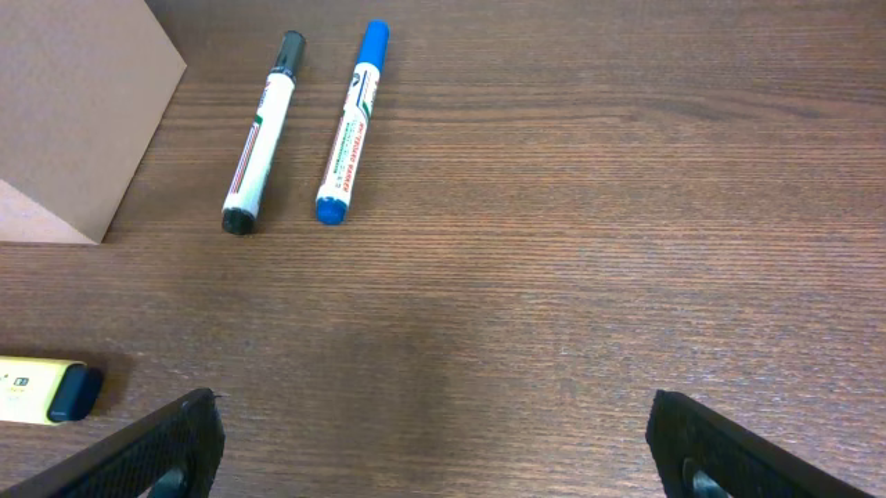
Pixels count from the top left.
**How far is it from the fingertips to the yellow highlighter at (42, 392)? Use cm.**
18.5 centimeters.

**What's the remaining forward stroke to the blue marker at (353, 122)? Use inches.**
6.7 inches.

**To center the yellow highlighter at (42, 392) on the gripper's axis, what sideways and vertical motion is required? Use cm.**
Left 16.2 centimeters; down 5.8 centimeters.

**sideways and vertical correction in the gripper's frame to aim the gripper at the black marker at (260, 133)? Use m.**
Left 0.096 meters; up 0.027 meters.

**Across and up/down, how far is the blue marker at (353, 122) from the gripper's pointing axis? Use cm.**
Left 4.6 centimeters; up 3.3 centimeters.

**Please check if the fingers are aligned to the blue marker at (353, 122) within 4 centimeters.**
No.

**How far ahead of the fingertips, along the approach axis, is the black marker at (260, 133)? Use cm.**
17.0 centimeters.

